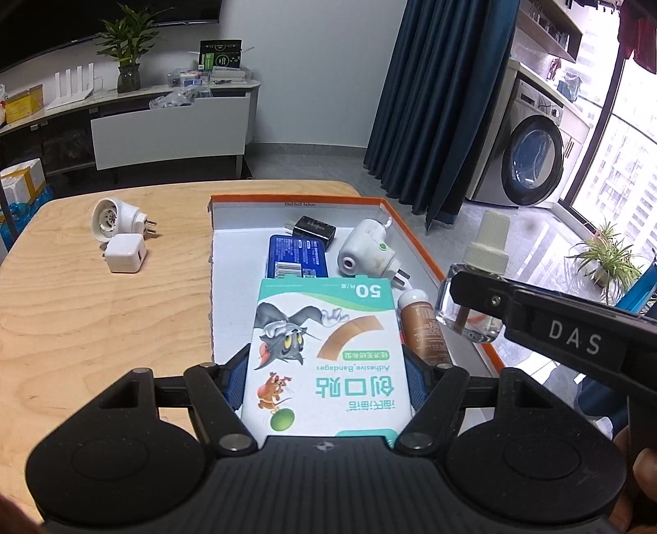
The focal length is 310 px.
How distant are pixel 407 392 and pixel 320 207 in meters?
0.306

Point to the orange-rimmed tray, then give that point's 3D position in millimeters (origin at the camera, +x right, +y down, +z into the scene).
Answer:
(415, 242), at (106, -46, 353)

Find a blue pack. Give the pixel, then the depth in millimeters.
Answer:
(297, 256), 303 millimeters

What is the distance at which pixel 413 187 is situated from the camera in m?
1.328

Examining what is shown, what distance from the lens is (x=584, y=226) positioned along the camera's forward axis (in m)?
1.834

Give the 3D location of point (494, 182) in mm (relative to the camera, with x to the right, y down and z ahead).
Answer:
(998, -588, 1556)

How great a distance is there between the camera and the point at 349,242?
32.0 centimetres

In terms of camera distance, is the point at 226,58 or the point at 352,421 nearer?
the point at 352,421

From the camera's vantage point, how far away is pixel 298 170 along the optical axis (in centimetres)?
146.9

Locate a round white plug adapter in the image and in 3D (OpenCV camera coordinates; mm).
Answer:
(117, 219), at (-242, -72, 288)

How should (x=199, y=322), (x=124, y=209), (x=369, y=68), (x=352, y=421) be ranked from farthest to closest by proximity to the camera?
(x=369, y=68) > (x=124, y=209) > (x=199, y=322) > (x=352, y=421)

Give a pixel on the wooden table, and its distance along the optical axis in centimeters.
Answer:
(102, 311), 24.2 centimeters

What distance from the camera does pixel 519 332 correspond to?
9.6 cm

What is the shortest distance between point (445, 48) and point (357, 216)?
3.677 ft

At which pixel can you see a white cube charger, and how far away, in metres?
[125,255], 0.269 metres

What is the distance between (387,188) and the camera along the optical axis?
1.451 m

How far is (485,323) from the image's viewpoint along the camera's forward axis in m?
0.157

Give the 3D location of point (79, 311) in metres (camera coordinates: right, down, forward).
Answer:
(-0.252, 0.030, 0.235)

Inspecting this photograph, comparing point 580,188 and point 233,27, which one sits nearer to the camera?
point 233,27

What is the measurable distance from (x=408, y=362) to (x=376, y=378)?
1.6 cm

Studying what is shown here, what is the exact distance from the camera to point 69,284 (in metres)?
0.255

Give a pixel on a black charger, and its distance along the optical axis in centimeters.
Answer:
(313, 229), 36.4 centimeters

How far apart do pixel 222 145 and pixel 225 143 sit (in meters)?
0.013
